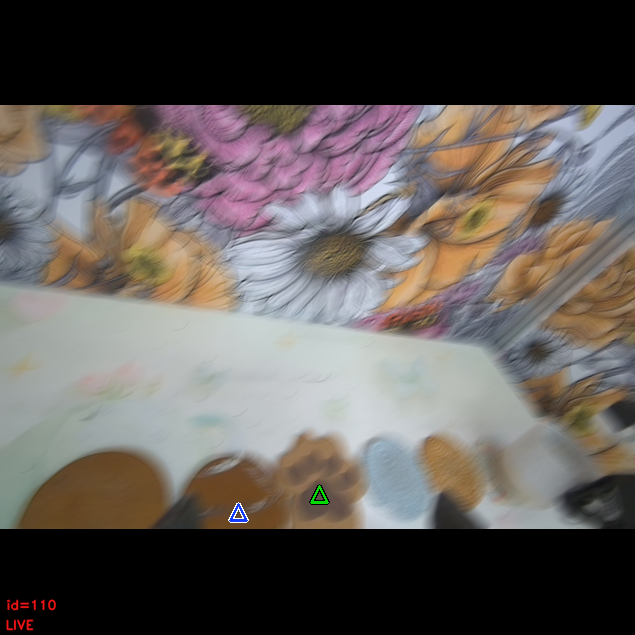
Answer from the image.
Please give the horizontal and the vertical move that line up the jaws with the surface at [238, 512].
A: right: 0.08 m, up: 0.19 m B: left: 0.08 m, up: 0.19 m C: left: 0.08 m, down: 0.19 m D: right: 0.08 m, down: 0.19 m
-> C
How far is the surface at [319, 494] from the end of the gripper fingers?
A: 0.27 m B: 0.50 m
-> A
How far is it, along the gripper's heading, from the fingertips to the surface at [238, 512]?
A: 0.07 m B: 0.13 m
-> B
